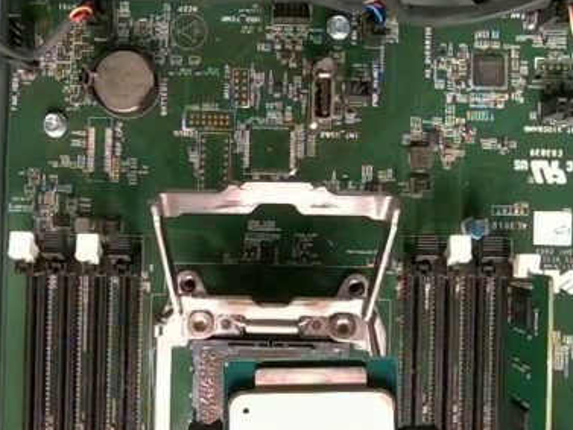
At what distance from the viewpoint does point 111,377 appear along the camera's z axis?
198mm

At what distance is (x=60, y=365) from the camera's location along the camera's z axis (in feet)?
0.65

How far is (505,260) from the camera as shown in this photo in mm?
196

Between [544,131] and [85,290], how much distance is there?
163mm

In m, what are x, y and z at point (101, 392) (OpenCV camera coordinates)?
(-0.061, 0.059, 0.198)

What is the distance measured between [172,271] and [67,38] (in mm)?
89

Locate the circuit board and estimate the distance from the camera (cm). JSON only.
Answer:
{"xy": [246, 98], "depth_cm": 20.3}

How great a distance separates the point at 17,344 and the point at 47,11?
4.43 inches

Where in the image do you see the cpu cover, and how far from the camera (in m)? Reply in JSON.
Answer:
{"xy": [272, 198], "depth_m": 0.197}

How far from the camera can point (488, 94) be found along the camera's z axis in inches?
8.09

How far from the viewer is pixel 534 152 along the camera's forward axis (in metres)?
0.20

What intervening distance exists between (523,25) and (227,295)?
0.14 metres

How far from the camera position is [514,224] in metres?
0.20

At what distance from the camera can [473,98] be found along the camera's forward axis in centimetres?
20.5

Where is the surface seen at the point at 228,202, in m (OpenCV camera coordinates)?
(-0.019, -0.004, 0.198)

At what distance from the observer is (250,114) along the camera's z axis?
0.666 ft
